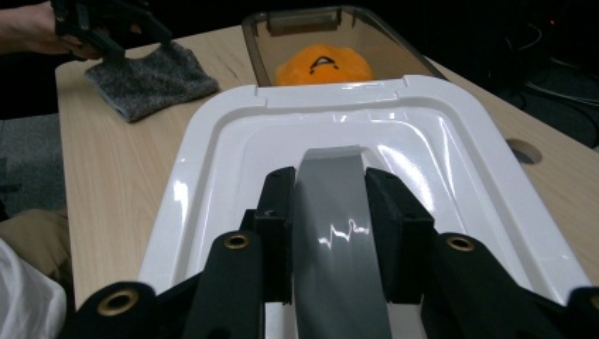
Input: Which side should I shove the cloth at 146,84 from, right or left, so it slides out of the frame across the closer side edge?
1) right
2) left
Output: 1)
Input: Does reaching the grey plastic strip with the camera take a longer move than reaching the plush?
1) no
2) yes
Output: 1)
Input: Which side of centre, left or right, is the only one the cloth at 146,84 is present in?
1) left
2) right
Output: 1)
